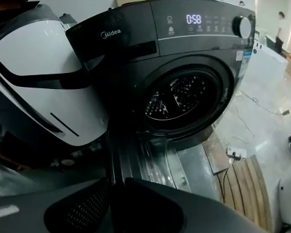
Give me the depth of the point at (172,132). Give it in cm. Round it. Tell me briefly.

About 63 cm.

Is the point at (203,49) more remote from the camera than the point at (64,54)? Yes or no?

no

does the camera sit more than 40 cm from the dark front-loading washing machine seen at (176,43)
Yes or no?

no

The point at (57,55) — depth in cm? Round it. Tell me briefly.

The camera is 32 cm from the point at (57,55).

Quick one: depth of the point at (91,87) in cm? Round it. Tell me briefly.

Approximately 52 cm.

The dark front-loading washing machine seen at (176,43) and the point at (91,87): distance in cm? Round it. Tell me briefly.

It comes to 46 cm.

